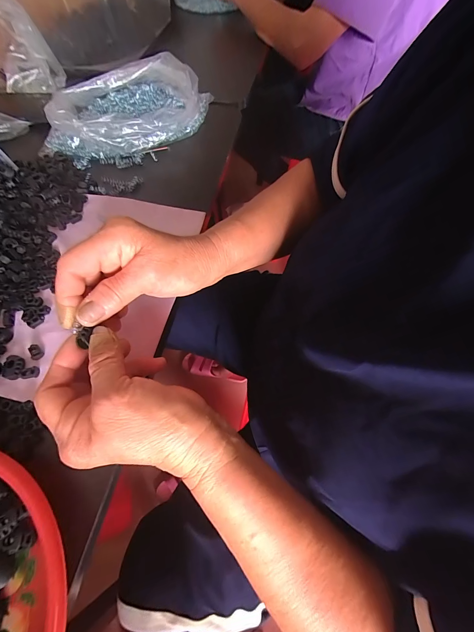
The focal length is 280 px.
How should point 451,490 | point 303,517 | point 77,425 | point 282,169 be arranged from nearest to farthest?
1. point 451,490
2. point 77,425
3. point 303,517
4. point 282,169

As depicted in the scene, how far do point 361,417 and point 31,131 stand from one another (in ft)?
1.980

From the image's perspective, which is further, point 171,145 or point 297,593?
point 171,145

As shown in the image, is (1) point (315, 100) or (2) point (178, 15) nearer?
(2) point (178, 15)

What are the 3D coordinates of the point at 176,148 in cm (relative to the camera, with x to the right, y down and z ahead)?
(-9.4, -26.0, 43.1)

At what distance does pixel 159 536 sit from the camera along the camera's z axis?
38.6 centimetres

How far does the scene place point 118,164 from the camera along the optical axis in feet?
1.310

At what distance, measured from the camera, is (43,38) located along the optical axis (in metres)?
0.454

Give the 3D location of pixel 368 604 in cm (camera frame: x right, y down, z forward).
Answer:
(8.4, 18.4, 17.7)

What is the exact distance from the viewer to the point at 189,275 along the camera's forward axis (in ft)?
0.748

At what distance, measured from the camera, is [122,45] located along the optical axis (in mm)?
546

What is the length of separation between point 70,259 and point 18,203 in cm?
22.0

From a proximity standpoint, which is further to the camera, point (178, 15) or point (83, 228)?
point (178, 15)

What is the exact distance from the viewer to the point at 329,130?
750 mm

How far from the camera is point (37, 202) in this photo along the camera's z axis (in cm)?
33.7

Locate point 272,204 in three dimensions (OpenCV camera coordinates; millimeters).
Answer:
(38, -122, 303)

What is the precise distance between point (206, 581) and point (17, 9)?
86.0 cm

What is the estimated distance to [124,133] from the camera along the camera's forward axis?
38.1 centimetres

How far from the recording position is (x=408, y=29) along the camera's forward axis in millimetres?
557

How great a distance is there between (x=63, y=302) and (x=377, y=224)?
234 millimetres

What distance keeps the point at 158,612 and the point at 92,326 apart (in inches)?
16.60

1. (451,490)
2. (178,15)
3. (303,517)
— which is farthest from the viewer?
(178,15)

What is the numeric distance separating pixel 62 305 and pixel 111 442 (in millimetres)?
105
